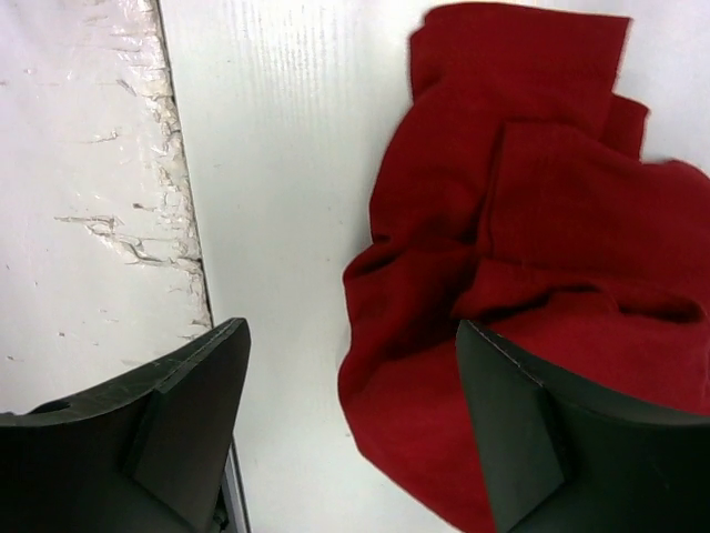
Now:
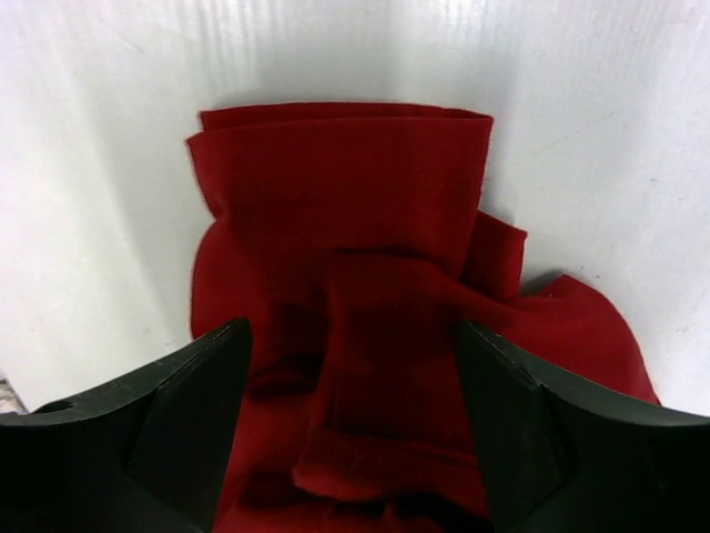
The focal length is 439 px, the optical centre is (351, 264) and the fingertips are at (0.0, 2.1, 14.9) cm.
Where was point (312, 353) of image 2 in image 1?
[472, 211]
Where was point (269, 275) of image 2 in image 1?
[461, 134]
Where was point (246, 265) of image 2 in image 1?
[447, 126]
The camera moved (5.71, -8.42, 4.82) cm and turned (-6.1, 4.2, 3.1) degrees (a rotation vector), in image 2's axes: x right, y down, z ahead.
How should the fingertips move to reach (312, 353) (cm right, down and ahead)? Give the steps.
In image 1: (472, 211)
Lens distortion: small
Corrected for the turn = (472, 211) rotated by (6.1, -4.2, -3.1) degrees = (436, 158)
Parallax in y = 158 − 353 = -195 px
Pixels from centre = 158 − 264 = -106 px
Depth = (focal length × move down − pixels from centre × move ahead) ÷ parallax = (439 × (-8.42) − (-106) × 4.82) ÷ (-195) = (-3696.38 − (-510.92)) ÷ (-195) = -3185.46 ÷ (-195) = 16.3 cm
Right of the camera = (x − centre x) × depth ÷ focal length = (312 − 351) × 16.3 ÷ 439 = -1.4 cm
Down from the camera = (y − centre y) × depth ÷ focal length = (353 − 264) × 16.3 ÷ 439 = 3.3 cm
From the fingertips = (right, down, depth) − fingertips = (-1.4, 3.3, 16.3) − (0.0, 2.1, 14.9) = (-1.4, 1.2, 1.4) cm
Between the fingers? no
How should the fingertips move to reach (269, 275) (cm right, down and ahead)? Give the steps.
In image 1: (461, 134)
Lens distortion: small
Corrected for the turn = (461, 134) rotated by (6.1, -4.2, -3.1) degrees = (422, 79)
Parallax in y = 79 − 275 = -196 px
Pixels from centre = 79 − 264 = -185 px
Depth = (focal length × move down − pixels from centre × move ahead) ÷ parallax = (439 × (-8.42) − (-185) × 4.82) ÷ (-196) = (-3696.38 − (-891.7)) ÷ (-196) = -2804.68 ÷ (-196) = 14.3 cm
Right of the camera = (x − centre x) × depth ÷ focal length = (269 − 351) × 14.3 ÷ 439 = -2.7 cm
Down from the camera = (y − centre y) × depth ÷ focal length = (275 − 264) × 14.3 ÷ 439 = 0.4 cm
From the fingertips = (right, down, depth) − fingertips = (-2.7, 0.4, 14.3) − (0.0, 2.1, 14.9) = (-2.7, -1.7, -0.6) cm
Between the fingers? maybe
